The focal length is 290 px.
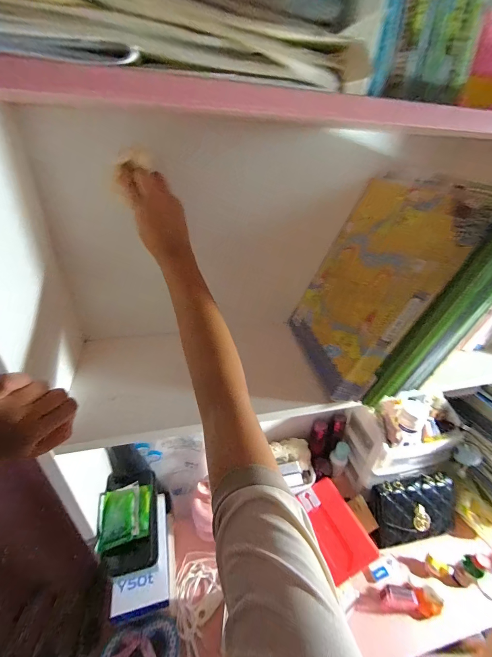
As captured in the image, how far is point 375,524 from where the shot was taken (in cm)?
70.2

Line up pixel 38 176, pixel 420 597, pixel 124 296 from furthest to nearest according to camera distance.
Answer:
pixel 420 597 → pixel 124 296 → pixel 38 176

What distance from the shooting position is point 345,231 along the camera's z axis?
0.502 meters

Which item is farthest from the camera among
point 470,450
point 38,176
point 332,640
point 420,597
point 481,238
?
point 470,450

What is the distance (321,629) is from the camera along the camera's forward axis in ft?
0.573

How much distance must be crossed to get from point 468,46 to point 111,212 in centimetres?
44.7

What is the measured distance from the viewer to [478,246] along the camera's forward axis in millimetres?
325

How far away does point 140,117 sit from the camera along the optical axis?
40.6cm

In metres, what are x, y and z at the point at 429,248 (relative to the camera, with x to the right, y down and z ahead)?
(0.220, -0.096, 0.350)

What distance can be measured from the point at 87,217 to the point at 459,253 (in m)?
0.492

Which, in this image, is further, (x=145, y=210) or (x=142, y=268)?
(x=142, y=268)

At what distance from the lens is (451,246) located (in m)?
0.329

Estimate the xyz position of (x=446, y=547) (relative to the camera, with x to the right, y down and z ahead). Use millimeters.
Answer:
(494, 538, 719)

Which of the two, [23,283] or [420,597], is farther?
[420,597]

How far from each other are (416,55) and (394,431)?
2.202 feet

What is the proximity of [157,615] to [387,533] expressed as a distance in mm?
522

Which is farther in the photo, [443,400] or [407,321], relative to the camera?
[443,400]

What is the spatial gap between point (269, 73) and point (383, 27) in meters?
0.088

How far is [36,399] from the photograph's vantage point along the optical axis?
0.968 ft

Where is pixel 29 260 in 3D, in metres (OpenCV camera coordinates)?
(-0.273, -0.086, 0.369)

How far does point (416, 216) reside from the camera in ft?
1.249

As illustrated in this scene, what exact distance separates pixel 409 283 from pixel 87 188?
17.93 inches

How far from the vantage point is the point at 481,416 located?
76.6 cm
